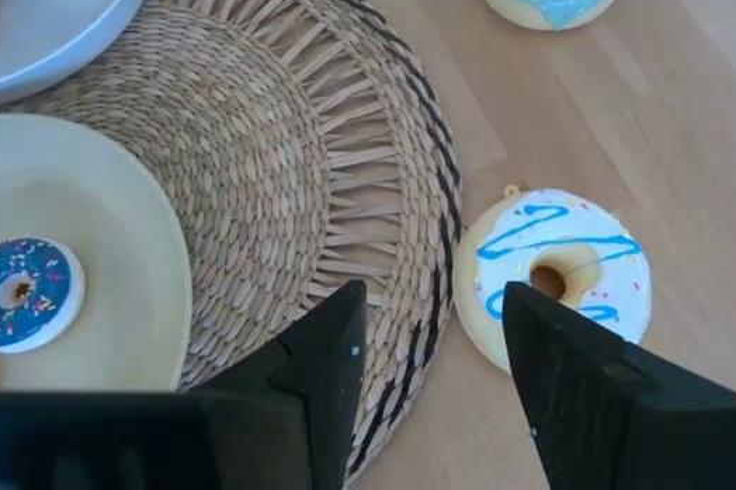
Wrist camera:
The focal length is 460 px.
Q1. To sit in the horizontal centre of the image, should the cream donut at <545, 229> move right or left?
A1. left

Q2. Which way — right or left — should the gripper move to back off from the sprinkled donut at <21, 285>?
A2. right

